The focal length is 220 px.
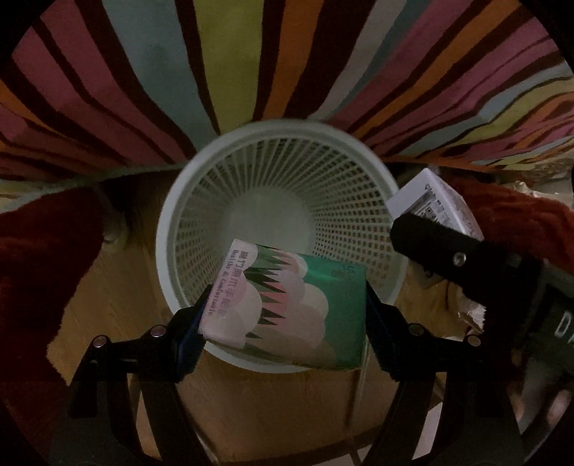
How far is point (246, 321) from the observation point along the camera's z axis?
0.262ft

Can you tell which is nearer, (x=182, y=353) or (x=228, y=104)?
(x=182, y=353)

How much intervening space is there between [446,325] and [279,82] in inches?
31.45

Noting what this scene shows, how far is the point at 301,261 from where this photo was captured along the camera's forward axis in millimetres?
97

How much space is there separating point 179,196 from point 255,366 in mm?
169

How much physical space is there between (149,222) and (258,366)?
0.330 metres

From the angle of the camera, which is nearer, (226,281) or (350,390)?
(226,281)

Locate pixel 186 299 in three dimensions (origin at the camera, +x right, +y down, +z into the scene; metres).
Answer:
(-0.090, 0.060, 0.179)

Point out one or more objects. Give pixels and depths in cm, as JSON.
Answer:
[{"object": "tissue pack", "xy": [287, 305], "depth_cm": 8.5}, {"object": "wastebasket", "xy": [179, 222], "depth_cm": 17.4}]

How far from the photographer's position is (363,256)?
0.271 meters

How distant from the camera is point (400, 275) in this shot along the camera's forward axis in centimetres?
21.7

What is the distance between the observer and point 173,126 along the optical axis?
138 mm

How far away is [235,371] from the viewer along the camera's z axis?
0.409 meters

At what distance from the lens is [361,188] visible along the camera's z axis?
9.22 inches

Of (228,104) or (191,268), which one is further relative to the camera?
(191,268)

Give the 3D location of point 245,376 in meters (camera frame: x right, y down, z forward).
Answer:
(-0.092, 0.322, 0.416)

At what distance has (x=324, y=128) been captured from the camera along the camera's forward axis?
0.174 metres

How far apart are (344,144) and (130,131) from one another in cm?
18.4
